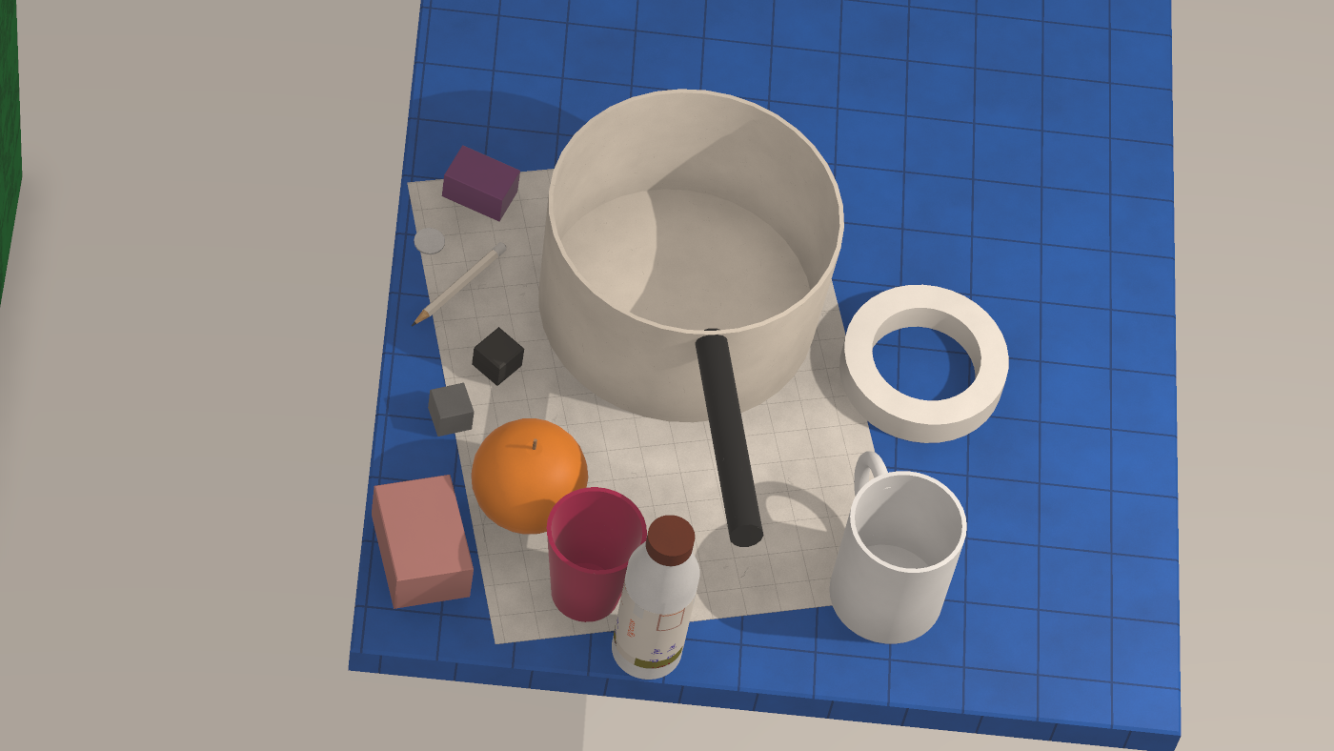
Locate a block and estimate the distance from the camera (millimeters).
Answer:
(422,541), 2750 millimeters

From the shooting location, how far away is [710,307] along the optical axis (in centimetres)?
291.4

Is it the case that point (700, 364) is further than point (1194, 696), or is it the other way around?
point (1194, 696)

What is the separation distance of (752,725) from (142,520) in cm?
55.6

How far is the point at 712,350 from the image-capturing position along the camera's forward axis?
2.759 m

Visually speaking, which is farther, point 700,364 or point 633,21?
point 633,21

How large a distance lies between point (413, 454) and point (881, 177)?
41.2 centimetres

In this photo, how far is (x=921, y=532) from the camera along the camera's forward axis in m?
2.800

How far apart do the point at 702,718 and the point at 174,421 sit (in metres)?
0.536

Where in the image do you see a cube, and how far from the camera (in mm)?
(497, 356), 2849 mm

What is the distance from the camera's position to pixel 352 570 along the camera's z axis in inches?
142.93

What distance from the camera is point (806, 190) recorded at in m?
2.890

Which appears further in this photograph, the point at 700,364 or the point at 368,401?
the point at 368,401

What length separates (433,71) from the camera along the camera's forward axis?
300.3cm

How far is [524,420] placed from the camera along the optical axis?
2779 mm

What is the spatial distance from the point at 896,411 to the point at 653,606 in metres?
0.277

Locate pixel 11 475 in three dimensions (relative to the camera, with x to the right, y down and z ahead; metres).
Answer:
(-0.568, 0.086, 3.644)

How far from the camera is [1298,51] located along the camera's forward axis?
4051 millimetres

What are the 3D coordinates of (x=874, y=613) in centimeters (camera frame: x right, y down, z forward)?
(13.6, 15.6, 276.1)
